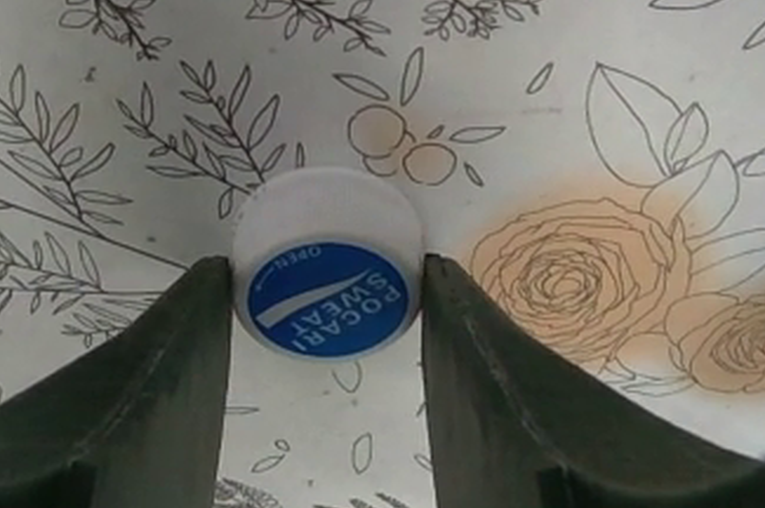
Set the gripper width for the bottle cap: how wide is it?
~2.8 cm
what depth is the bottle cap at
~13.4 cm
